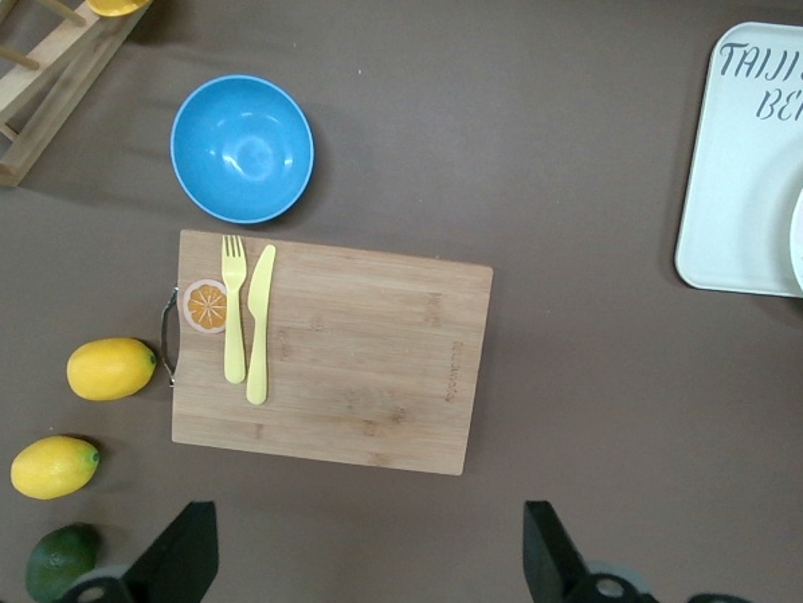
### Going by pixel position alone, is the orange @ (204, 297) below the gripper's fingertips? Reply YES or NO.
NO.

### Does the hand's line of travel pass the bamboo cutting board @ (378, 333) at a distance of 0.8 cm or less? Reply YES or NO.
NO.

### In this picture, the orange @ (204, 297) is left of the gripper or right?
left

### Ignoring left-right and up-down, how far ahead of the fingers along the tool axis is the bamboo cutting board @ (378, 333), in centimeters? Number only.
40.2

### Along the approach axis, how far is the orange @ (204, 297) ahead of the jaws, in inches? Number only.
15.5

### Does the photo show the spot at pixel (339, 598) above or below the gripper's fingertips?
Below.

